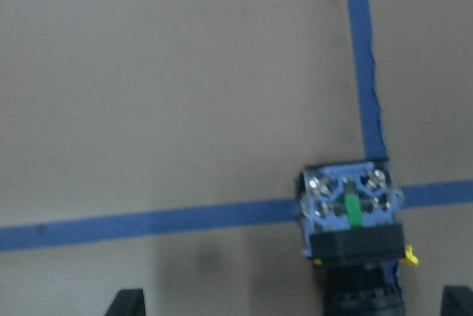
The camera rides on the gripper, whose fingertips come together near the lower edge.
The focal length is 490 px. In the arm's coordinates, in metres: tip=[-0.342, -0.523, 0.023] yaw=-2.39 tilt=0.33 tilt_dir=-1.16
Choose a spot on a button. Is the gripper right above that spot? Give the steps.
Button: at (358, 269)
Where the gripper would land: (275, 289)
Error right in the image ≈ 0.026 m
Error up in the image ≈ 0.010 m
Image right, in the arm's axes = (cos(yaw), sin(yaw)) = (cos(-2.39), sin(-2.39)) = (-0.731, -0.683)
Image up, in the arm's axes = (-sin(yaw), cos(yaw)) = (0.683, -0.731)
Move = error right × image right + error up × image up = 0.026 × (-0.731, -0.683) + 0.010 × (0.683, -0.731) = (-0.012, -0.025) m
Target = tip + move = (-0.342, -0.523) + (-0.012, -0.025) = (-0.354, -0.548) m
Length of the move = √((-0.012)² + (-0.025)²) = 0.028 m
Lined up (within 0.02 m)? 0.028 ≥ 0.02, so no
